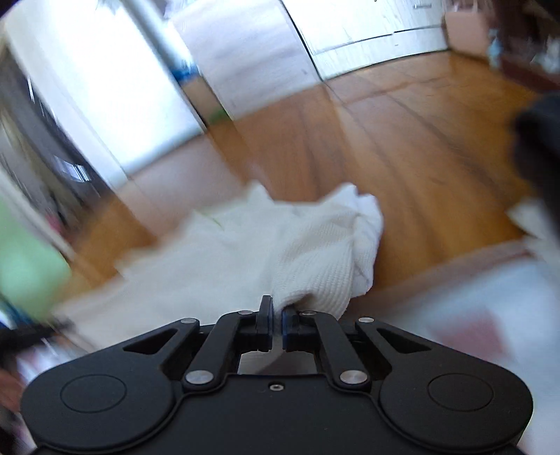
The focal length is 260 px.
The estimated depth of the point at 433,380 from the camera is 5.0 cm.
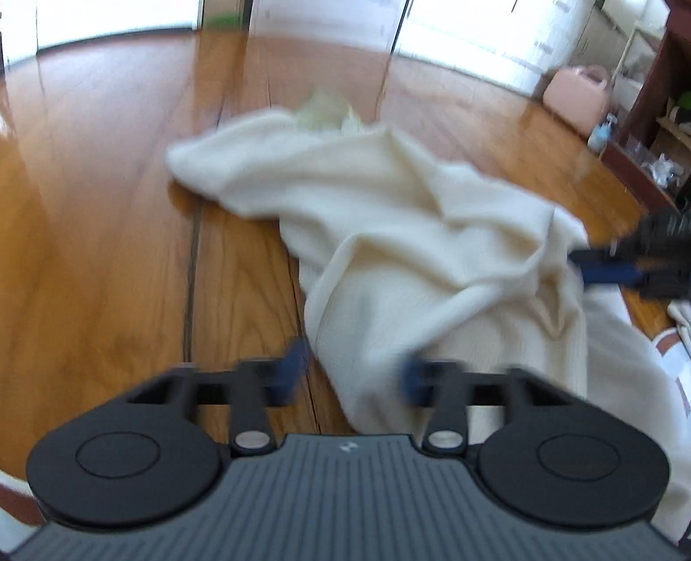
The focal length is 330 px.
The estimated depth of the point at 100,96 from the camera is 36.6 cm.
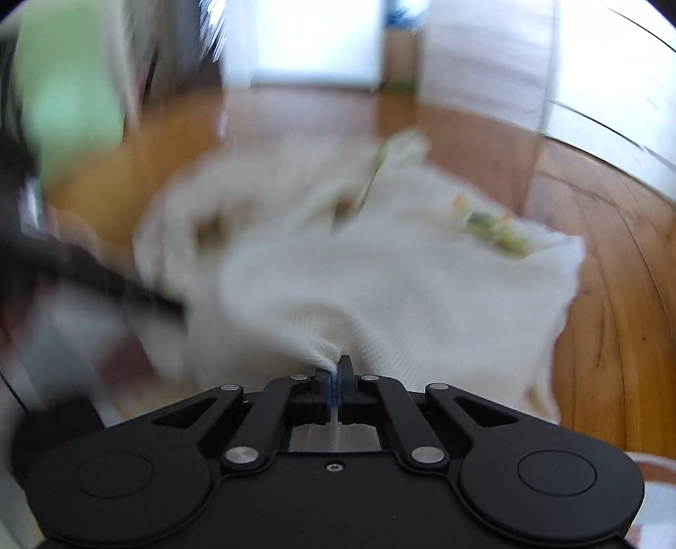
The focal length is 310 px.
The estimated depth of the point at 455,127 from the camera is 63.0 cm.
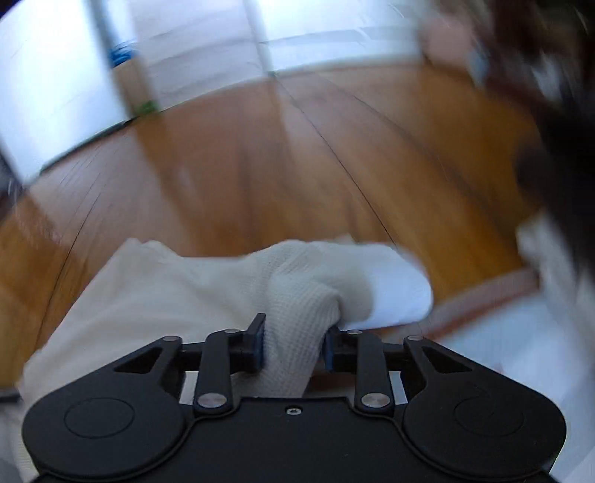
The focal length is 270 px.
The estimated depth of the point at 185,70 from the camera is 75.5 cm.
